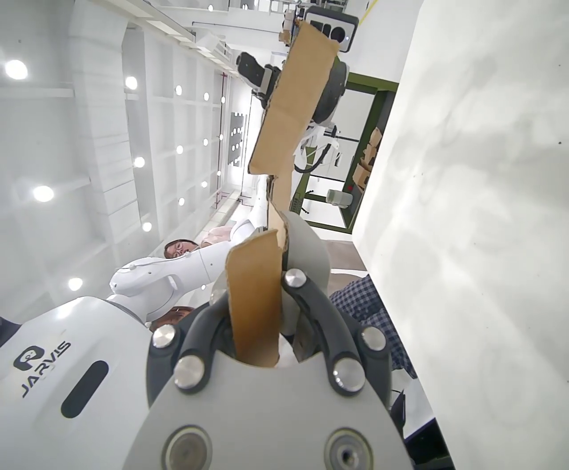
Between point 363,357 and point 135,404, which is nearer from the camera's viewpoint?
point 363,357

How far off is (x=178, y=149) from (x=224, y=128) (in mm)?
2172

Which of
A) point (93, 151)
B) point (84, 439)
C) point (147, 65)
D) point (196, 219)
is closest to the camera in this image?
point (84, 439)

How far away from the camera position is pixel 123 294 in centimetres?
42.7

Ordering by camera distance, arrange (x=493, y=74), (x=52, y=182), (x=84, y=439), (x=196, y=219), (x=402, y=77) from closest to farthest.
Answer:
(x=84, y=439)
(x=493, y=74)
(x=402, y=77)
(x=52, y=182)
(x=196, y=219)

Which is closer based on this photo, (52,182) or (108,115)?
(52,182)

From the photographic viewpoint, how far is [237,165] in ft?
23.228

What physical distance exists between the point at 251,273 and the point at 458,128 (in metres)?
0.375

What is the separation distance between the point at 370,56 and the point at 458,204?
111.93 inches

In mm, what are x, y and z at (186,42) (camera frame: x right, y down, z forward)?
(-1995, -4064, 4400)

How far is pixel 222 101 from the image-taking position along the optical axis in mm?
6724

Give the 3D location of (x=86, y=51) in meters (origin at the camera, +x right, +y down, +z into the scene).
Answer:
(-3.057, -2.821, 3.040)

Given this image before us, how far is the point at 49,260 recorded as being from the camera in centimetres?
312.7

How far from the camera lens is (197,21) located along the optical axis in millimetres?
4155

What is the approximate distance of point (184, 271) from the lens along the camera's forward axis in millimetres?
498

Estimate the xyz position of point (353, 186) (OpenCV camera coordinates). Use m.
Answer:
(0.449, -0.241, 1.245)

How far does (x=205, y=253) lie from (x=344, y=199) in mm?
867

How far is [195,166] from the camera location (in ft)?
20.067

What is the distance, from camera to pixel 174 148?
5.139m

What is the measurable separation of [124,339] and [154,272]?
18.0 cm

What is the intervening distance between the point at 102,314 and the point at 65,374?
107 millimetres

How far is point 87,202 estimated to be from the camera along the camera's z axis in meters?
3.633

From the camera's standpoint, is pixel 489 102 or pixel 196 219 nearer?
pixel 489 102
